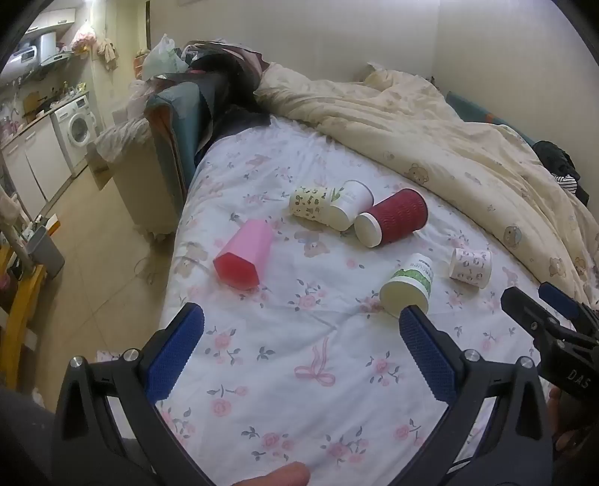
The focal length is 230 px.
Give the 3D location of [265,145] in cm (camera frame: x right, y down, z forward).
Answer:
(-9.8, -26.7, 60.8)

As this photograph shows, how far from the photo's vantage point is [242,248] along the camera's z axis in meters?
0.29

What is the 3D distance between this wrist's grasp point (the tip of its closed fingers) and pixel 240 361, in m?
0.16

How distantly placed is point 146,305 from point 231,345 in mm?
746

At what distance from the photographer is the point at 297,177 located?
49.9 cm

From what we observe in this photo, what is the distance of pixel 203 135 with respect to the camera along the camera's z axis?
0.52 m

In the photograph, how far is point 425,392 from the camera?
8.34 inches

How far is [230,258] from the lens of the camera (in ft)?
0.91

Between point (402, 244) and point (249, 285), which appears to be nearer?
point (249, 285)

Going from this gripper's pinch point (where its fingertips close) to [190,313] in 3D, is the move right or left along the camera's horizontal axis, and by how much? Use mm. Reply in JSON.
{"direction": "left", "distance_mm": 50}

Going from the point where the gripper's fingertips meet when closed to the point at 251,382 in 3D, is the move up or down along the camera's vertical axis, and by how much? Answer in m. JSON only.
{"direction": "down", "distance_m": 0.123}

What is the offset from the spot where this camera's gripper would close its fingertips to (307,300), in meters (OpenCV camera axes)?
(0.010, 0.048, 0.174)

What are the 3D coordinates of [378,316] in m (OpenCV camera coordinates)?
(0.107, 0.107, 0.295)

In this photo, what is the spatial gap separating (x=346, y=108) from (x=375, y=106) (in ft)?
0.60

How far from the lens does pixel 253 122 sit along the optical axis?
2.479 feet

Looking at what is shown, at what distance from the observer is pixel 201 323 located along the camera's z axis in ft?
0.33

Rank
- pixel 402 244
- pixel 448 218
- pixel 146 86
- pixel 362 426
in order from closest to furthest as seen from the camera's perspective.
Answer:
pixel 362 426 < pixel 402 244 < pixel 448 218 < pixel 146 86

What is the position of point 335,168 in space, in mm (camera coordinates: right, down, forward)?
(86, -177, 551)

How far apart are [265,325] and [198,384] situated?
114 mm

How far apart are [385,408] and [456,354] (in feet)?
0.69

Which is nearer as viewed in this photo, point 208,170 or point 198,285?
point 198,285

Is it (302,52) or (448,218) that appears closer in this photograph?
(448,218)

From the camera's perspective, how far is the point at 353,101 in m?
0.75

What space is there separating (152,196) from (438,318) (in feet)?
2.99

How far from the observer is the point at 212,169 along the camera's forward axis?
478mm

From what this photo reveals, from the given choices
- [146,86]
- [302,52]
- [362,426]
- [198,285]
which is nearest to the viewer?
[362,426]

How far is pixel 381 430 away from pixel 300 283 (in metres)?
0.23
